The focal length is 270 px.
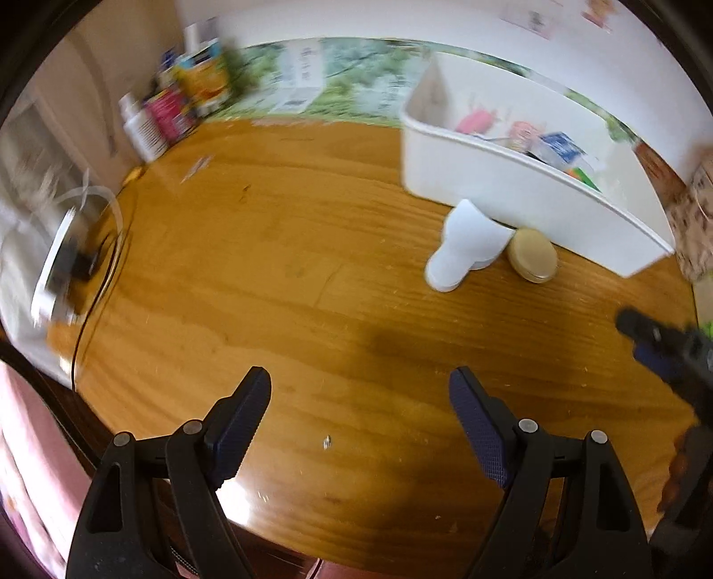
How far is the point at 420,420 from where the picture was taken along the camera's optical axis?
0.172 metres

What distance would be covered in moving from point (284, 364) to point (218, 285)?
9.5cm

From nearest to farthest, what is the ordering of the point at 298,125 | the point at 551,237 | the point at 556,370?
the point at 556,370, the point at 551,237, the point at 298,125

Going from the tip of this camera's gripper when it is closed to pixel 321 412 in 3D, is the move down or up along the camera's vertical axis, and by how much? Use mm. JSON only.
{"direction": "down", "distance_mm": 44}

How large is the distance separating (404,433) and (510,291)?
5.61 inches

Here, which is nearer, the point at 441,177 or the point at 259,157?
the point at 441,177

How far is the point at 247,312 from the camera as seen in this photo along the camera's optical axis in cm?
20.7

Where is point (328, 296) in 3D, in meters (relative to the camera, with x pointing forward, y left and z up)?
(0.210, 0.022, 0.001)

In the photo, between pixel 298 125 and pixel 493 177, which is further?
pixel 298 125

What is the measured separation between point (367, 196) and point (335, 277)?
0.092 m

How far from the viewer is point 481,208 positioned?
0.727 feet

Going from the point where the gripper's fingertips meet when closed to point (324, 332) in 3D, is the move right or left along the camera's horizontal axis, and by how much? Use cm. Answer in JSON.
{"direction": "left", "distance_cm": 2.4}

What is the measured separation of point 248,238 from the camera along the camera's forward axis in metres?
0.236

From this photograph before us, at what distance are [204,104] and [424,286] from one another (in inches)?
18.10

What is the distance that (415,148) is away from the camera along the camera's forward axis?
7.40 inches

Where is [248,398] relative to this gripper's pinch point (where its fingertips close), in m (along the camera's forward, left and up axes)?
(-0.042, 0.039, -0.001)

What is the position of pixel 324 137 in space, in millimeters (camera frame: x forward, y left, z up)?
(292, 40, 196)

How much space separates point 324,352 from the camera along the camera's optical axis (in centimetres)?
19.3

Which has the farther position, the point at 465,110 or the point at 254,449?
the point at 465,110

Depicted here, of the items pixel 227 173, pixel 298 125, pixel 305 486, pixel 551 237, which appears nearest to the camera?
pixel 305 486

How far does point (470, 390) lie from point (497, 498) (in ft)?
0.462

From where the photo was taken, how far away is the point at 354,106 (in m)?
0.322

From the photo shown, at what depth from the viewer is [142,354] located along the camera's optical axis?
19.4 centimetres

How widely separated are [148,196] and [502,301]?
0.441 m

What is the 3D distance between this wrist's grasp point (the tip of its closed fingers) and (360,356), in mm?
61

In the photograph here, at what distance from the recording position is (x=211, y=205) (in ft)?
0.844

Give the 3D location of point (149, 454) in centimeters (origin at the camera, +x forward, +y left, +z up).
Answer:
(5.7, 6.5, -4.9)
